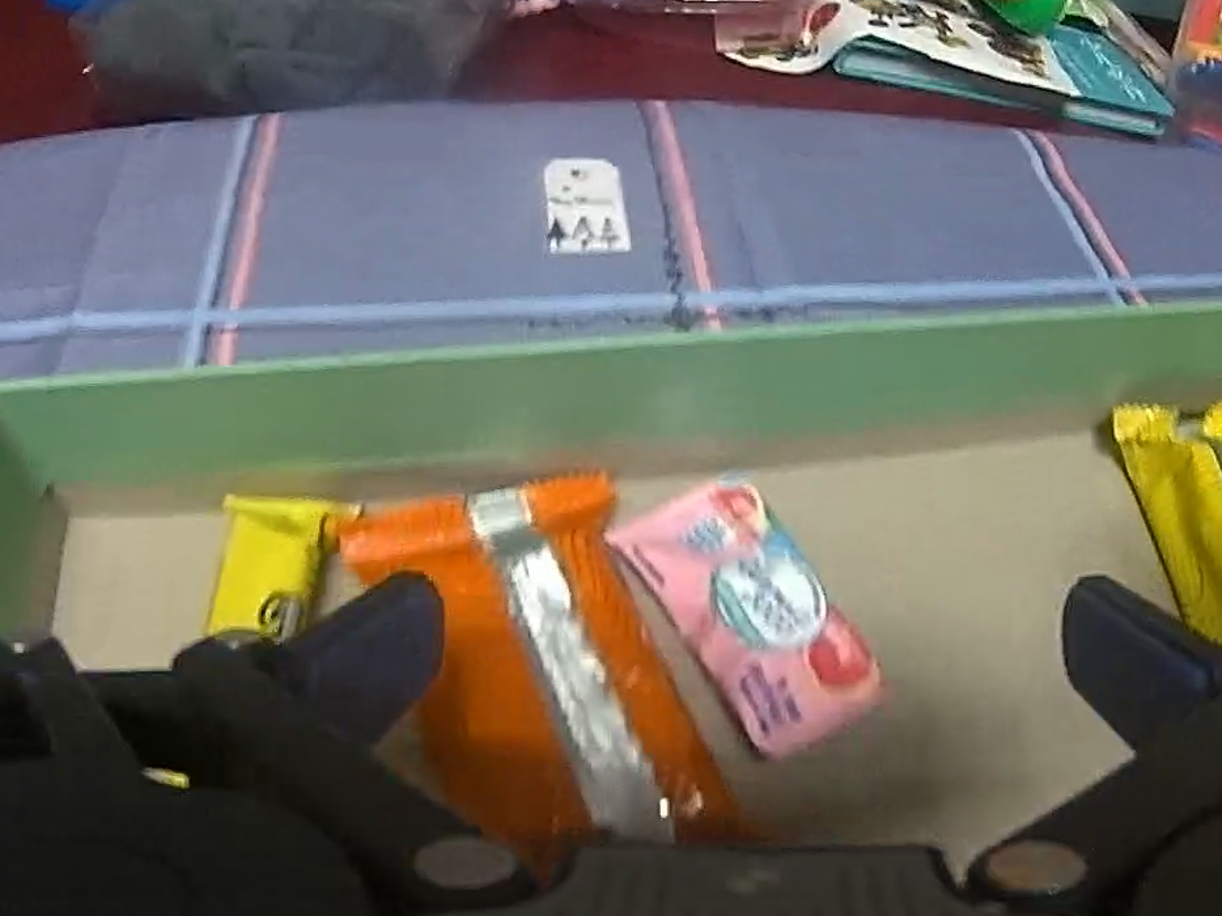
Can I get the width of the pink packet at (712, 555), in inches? ~1.4 inches.
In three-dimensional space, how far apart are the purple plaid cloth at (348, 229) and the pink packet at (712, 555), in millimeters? ~172 millimeters.
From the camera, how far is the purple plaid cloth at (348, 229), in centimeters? ~30.8 centimeters.
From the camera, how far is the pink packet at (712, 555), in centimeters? ~23.4 centimeters.
